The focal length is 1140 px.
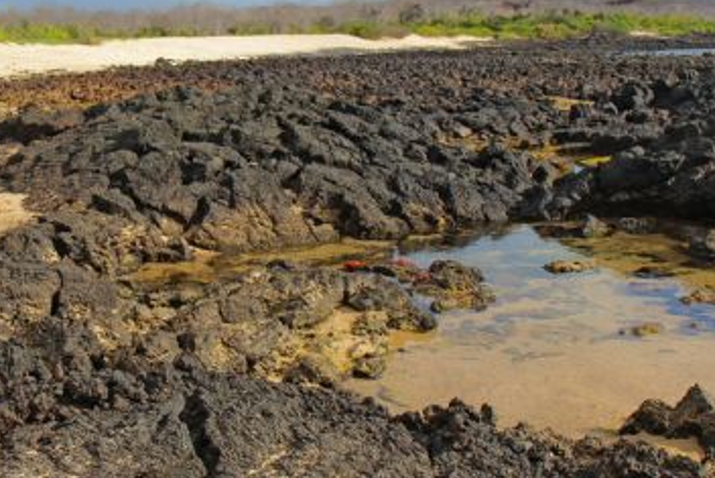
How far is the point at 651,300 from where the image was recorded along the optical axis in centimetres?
1006

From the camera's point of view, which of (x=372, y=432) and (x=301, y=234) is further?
(x=301, y=234)

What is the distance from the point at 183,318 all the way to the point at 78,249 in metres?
3.15

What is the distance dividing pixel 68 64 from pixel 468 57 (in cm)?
1564

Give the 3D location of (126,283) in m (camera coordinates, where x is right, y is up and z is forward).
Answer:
(-2.07, -0.40, 10.05)

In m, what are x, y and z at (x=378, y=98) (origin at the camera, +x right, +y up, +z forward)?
(0.45, 3.06, 25.00)

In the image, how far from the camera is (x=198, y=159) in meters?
13.3

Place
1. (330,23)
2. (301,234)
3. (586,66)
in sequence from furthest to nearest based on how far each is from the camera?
(330,23), (586,66), (301,234)

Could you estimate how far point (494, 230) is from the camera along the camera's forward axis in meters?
13.3

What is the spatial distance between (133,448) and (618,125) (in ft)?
58.6

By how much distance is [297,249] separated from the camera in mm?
11992

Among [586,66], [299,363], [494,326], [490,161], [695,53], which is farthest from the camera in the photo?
[695,53]

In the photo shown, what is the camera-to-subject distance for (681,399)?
7.00 meters

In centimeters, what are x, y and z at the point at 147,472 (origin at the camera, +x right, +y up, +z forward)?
(-79, -88, 422)

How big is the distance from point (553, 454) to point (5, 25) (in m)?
61.7

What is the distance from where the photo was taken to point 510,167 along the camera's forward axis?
50.5ft

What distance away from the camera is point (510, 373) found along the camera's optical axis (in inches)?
308

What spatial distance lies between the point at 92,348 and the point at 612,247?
7657 millimetres

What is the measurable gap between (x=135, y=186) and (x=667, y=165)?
650 centimetres

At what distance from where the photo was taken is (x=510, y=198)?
562 inches

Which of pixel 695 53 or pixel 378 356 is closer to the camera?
pixel 378 356

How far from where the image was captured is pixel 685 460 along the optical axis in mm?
4974

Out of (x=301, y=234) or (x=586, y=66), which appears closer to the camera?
(x=301, y=234)
